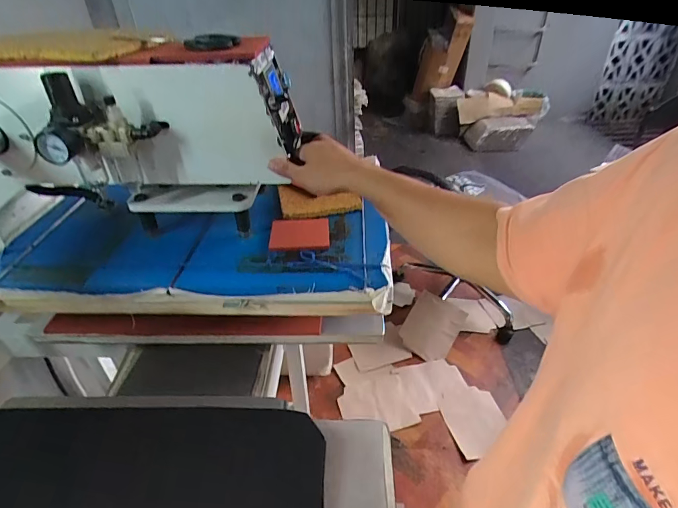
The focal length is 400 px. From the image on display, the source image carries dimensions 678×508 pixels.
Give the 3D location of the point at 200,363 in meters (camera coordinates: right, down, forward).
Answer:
(-0.242, 0.192, 0.709)

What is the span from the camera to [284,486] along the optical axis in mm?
443

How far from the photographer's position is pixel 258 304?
1.836 ft

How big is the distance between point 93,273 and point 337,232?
363mm

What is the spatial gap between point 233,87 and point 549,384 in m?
0.45

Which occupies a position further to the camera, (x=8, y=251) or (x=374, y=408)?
(x=374, y=408)

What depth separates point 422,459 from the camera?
138.1 cm

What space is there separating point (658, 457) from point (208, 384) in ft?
2.20

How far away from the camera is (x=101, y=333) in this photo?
0.67 meters

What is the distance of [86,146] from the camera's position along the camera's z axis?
513mm

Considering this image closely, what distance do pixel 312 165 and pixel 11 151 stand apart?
423 millimetres

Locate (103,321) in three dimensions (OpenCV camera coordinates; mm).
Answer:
(-376, 108, 647)

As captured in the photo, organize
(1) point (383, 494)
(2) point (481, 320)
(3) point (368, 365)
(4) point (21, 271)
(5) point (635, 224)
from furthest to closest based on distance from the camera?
(2) point (481, 320), (3) point (368, 365), (4) point (21, 271), (1) point (383, 494), (5) point (635, 224)

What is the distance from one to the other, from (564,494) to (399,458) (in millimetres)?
1288

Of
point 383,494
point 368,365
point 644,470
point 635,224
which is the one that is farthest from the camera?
point 368,365

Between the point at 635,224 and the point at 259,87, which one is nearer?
the point at 635,224

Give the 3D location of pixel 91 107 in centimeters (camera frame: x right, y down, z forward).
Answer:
(-31.6, -18.8, 51.6)

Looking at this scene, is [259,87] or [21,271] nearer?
[259,87]

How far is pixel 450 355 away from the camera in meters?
1.80

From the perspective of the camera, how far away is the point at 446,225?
0.46m

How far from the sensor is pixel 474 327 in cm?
189.2

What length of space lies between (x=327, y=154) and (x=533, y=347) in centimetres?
172.7

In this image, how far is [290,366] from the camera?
4.428 ft
